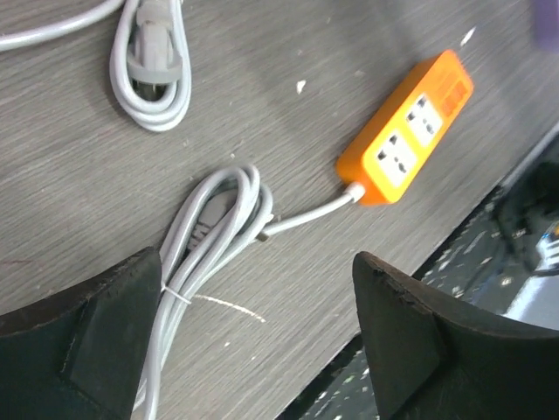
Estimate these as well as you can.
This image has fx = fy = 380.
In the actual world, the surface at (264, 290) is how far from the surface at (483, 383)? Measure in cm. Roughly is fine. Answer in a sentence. The surface at (264, 290) and the surface at (483, 383) are 21 cm apart.
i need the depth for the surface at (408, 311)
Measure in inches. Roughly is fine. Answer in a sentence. Relative to the camera, the surface at (408, 311) sits at a depth of 4 in.
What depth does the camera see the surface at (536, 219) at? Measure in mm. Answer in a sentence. Along the camera's viewing axis, the surface at (536, 219) is 428 mm out.
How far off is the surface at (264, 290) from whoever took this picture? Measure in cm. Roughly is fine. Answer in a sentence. Relative to the camera, the surface at (264, 290) sits at a depth of 27 cm.
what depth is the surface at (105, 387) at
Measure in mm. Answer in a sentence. The surface at (105, 387) has a depth from the camera of 95 mm.
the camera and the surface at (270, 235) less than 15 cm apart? no
